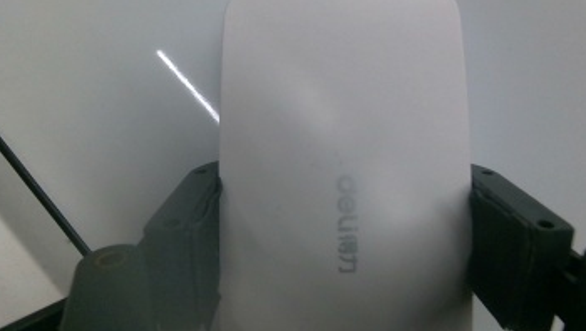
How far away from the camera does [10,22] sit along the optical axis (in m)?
0.123

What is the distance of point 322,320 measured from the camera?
8.4cm

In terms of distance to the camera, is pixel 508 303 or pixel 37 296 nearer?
pixel 508 303

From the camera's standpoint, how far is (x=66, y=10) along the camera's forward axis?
121mm

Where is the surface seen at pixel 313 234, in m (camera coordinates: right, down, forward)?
(0.005, 0.016, 0.084)

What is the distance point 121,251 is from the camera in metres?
0.067

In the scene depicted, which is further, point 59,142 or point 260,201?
point 59,142

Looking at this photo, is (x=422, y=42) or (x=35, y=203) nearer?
(x=422, y=42)

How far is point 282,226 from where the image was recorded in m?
0.085

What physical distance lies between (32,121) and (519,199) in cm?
14.3

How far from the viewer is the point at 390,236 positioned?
83 millimetres

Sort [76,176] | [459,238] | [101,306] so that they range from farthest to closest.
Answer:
1. [76,176]
2. [459,238]
3. [101,306]

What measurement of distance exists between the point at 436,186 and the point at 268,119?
0.140 ft

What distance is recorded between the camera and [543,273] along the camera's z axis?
0.222 ft

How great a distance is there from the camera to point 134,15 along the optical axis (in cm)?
12.0

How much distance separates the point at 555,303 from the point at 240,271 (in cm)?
6.5

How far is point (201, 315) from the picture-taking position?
76mm

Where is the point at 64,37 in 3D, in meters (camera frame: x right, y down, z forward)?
(-0.075, -0.042, 0.121)

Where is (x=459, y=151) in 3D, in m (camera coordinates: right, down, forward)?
(0.040, -0.003, 0.086)

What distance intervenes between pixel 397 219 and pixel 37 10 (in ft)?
0.432

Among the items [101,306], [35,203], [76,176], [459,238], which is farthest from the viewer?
[35,203]

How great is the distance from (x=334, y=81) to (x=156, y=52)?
65 mm
